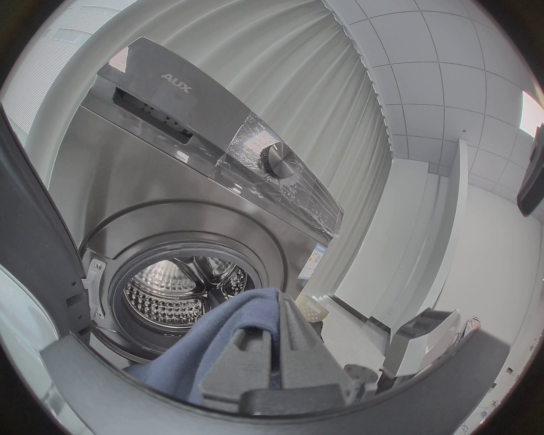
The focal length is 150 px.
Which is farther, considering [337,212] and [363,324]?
[363,324]

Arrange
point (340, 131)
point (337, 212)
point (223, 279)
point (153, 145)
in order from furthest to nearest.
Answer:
point (340, 131), point (223, 279), point (337, 212), point (153, 145)

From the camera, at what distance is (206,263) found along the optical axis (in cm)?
53.0

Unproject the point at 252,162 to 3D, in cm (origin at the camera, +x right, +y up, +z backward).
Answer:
(-2.8, 7.9, -20.7)

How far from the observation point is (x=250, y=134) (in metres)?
0.198

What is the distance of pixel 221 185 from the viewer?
0.199m

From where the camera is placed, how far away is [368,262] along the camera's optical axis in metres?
2.040

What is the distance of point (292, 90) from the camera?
74.4cm

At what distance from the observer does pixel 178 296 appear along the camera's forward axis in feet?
1.475

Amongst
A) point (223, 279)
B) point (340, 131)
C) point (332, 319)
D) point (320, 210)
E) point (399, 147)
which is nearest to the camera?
point (320, 210)

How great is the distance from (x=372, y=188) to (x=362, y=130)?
0.883 metres

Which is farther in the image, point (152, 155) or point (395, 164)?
point (395, 164)

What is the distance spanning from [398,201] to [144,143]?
2.998m

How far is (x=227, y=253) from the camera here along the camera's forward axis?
24.1 centimetres

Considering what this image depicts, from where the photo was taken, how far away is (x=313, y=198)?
31.1cm

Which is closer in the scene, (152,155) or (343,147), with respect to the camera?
(152,155)

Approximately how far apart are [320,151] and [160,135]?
3.621 feet

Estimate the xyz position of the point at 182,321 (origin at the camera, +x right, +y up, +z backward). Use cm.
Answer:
(-26.7, -31.4, -34.0)

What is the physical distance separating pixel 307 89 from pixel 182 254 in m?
1.171

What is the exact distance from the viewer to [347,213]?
1.572m

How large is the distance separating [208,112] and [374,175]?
231.3cm

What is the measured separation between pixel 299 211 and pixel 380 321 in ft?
8.593

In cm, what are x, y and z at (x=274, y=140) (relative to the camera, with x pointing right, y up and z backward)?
(0.6, 12.6, -22.7)
